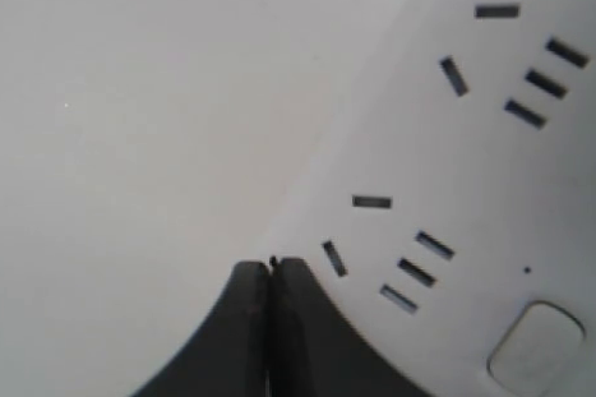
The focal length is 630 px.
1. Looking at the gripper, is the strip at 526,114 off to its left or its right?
right
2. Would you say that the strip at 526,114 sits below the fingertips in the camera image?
no
